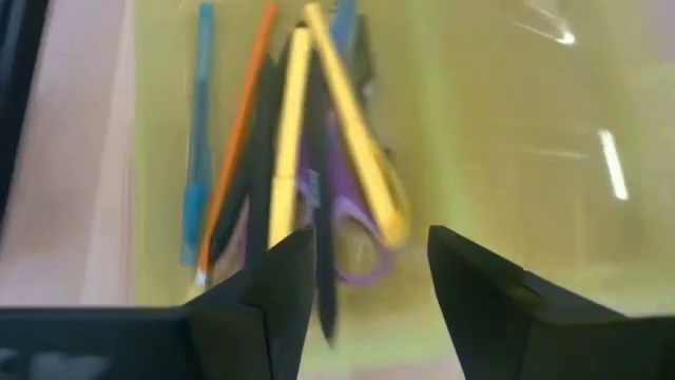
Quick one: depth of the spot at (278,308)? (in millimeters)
Depth: 72 mm.
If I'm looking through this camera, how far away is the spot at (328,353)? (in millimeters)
It's roughly 164 mm from the lens.
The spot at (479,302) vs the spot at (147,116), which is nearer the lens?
Should be the spot at (479,302).
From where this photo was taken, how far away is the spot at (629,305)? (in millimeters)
I'd say 175 mm.
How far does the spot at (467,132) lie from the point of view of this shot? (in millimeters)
Close to 193 mm.
